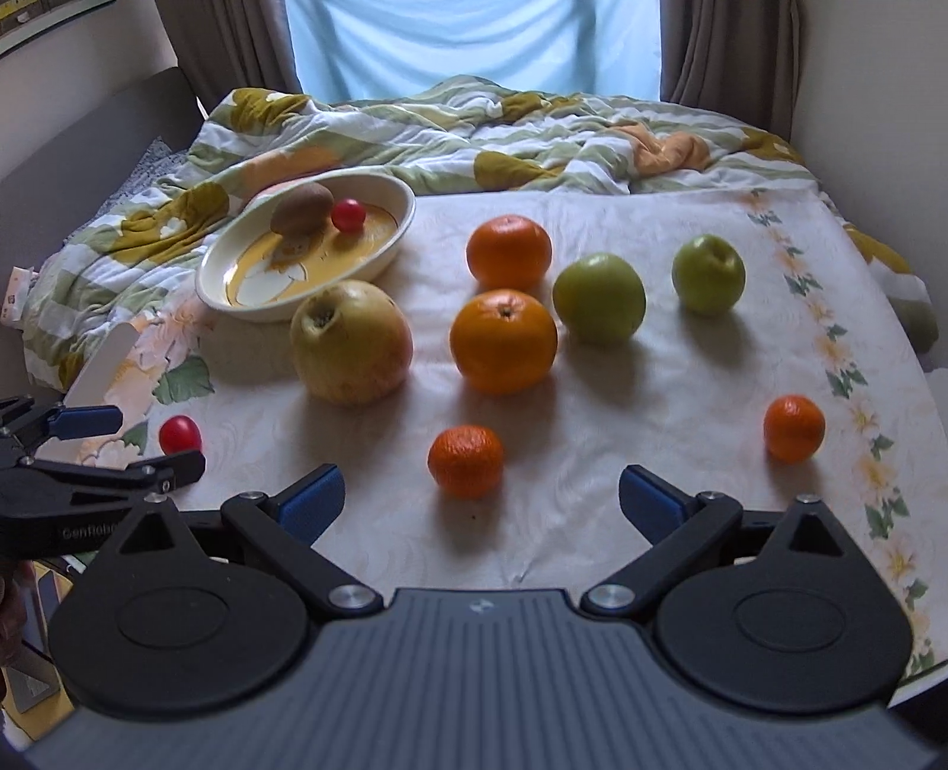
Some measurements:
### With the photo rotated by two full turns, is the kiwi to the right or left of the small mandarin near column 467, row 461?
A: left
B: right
A

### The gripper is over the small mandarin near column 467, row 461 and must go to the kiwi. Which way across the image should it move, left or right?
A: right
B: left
B

